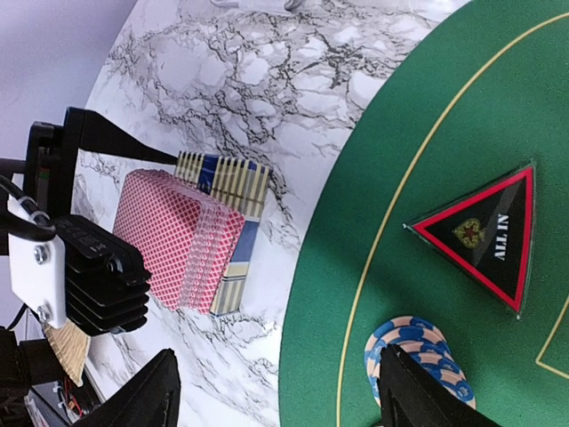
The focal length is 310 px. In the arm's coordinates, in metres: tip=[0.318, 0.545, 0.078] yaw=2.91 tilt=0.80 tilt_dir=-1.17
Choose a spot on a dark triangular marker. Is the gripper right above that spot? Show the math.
Dark triangular marker: pixel (481, 231)
Where the gripper would land: (342, 330)
Error right in the picture ≈ 0.068 m
Error up in the picture ≈ 0.044 m
Picture right, in the arm's axes = (cos(yaw), sin(yaw)) = (cos(2.91), sin(2.91)) = (-0.973, 0.230)
Picture up, in the arm's axes = (-sin(yaw), cos(yaw)) = (-0.230, -0.973)
Move = error right × picture right + error up × picture up = 0.068 × (-0.973, 0.230) + 0.044 × (-0.230, -0.973) = (-0.076, -0.027) m
Target = tip + move = (0.318, 0.545) + (-0.076, -0.027) = (0.242, 0.518) m
Length of the move = √((-0.076)² + (-0.027)²) = 0.081 m
Lined up (within 0.02 m)? 0.081 ≥ 0.02, so no
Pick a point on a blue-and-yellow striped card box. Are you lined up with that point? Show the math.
Blue-and-yellow striped card box: pixel (236, 181)
Where the gripper would land: (342, 330)
Error right in the picture ≈ -0.052 m
Error up in the picture ≈ 0.080 m
Picture right, in the arm's axes = (cos(yaw), sin(yaw)) = (cos(2.91), sin(2.91)) = (-0.973, 0.230)
Picture up, in the arm's axes = (-sin(yaw), cos(yaw)) = (-0.230, -0.973)
Move = error right × picture right + error up × picture up = -0.052 × (-0.973, 0.230) + 0.080 × (-0.230, -0.973) = (0.032, -0.090) m
Target = tip + move = (0.318, 0.545) + (0.032, -0.090) = (0.350, 0.455) m
Length of the move = √(0.032² + (-0.090)²) = 0.096 m
Lined up (within 0.02 m)? 0.096 ≥ 0.02, so no
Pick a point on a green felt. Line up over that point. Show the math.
Green felt: pixel (510, 120)
Where the gripper would land: (342, 330)
Error right in the picture ≈ 0.093 m
Error up in the picture ≈ 0.095 m
Picture right, in the arm's axes = (cos(yaw), sin(yaw)) = (cos(2.91), sin(2.91)) = (-0.973, 0.230)
Picture up, in the arm's axes = (-sin(yaw), cos(yaw)) = (-0.230, -0.973)
Move = error right × picture right + error up × picture up = 0.093 × (-0.973, 0.230) + 0.095 × (-0.230, -0.973) = (-0.112, -0.071) m
Target = tip + move = (0.318, 0.545) + (-0.112, -0.071) = (0.206, 0.474) m
Length of the move = √((-0.112)² + (-0.071)²) = 0.133 m
Lined up already (within 0.02 m)? 0.133 ≥ 0.02, so no
